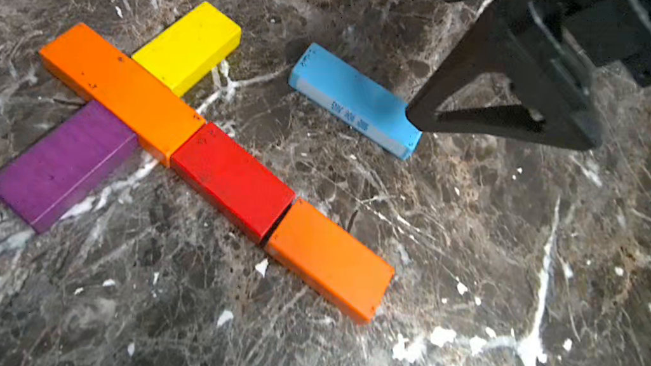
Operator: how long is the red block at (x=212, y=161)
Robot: 60 millimeters
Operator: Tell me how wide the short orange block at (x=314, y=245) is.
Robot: 31 millimeters
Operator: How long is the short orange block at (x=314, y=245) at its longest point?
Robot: 61 millimeters
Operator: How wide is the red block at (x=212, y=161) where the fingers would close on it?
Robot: 30 millimeters
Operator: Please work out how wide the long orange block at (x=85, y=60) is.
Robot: 28 millimeters
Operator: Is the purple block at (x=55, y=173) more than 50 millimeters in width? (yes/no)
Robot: No
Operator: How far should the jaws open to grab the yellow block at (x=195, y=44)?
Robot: 33 millimeters
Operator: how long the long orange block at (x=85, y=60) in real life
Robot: 87 millimeters
